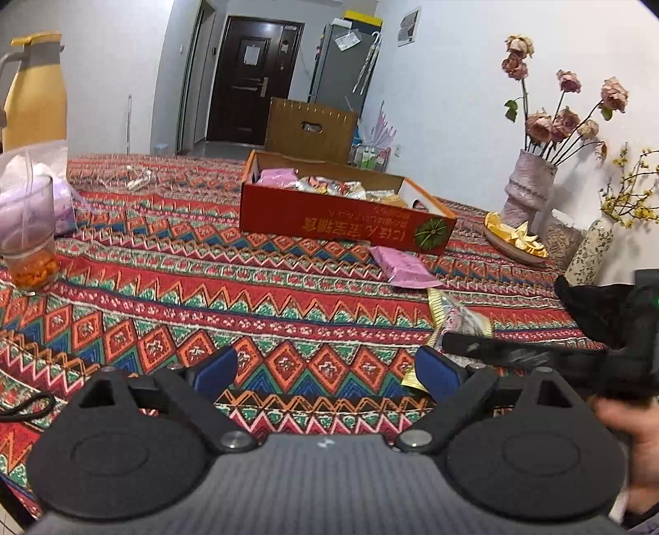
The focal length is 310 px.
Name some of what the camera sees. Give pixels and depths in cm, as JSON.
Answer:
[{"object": "red box", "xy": [337, 218], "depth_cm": 41.4}]

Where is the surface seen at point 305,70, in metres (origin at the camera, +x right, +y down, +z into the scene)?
(-0.327, -3.062, 3.887)

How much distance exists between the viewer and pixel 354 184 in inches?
23.07

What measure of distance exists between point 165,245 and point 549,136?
2.560ft

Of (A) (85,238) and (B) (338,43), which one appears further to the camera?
(B) (338,43)

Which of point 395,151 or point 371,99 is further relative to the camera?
point 371,99

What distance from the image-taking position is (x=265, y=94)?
4.008m

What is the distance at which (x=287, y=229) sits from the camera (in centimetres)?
41.2

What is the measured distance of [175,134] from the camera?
114.33 inches

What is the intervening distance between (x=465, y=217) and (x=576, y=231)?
0.998ft

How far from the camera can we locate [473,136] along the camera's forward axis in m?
1.169

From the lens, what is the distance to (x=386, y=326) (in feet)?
0.993

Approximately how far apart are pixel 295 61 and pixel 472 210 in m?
4.298

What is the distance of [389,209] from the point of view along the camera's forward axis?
1.375 ft

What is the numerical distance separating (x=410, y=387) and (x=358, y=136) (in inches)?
103.15

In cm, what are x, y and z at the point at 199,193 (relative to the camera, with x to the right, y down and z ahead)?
(-22.3, -14.1, 49.2)

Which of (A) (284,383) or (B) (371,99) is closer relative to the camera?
(A) (284,383)

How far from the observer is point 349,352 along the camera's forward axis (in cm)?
26.1
